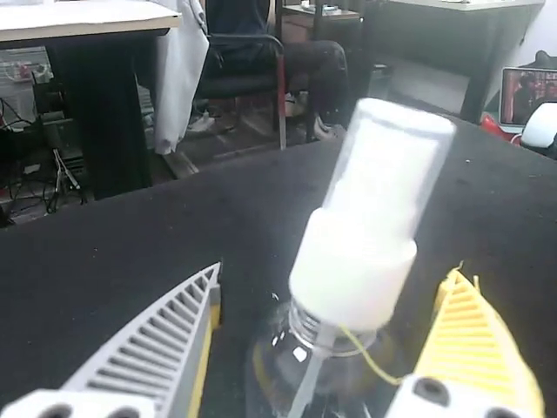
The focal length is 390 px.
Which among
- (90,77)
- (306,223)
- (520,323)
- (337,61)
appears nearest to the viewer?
(520,323)

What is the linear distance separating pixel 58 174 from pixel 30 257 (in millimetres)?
1179

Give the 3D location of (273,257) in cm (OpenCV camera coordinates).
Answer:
(0.4, 3.4, 25.6)

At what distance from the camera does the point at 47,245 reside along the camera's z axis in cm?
26.3

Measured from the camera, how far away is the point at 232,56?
1.342 meters

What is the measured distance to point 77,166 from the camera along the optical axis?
4.425 ft

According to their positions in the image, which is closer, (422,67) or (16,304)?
(16,304)

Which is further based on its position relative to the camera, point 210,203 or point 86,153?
point 86,153

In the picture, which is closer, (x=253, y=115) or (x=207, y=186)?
(x=207, y=186)

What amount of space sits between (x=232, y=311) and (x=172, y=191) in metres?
0.134

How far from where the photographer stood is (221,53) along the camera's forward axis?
4.330ft

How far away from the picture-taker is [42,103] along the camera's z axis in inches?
51.73

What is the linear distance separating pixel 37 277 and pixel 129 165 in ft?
3.435

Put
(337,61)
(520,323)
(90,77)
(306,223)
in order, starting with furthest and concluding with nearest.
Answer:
(337,61), (90,77), (306,223), (520,323)

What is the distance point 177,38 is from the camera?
1135 mm

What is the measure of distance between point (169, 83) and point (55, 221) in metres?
0.992

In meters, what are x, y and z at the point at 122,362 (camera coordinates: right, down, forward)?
(-0.031, 0.034, 0.085)

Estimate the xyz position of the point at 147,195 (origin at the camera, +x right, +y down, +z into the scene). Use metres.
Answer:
(-0.095, -0.007, 0.312)

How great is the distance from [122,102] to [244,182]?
0.932 metres

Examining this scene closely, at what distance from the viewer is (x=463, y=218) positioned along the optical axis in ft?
0.953

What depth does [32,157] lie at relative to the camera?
4.368ft

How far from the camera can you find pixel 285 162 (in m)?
0.361

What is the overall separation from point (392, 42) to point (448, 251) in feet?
6.389
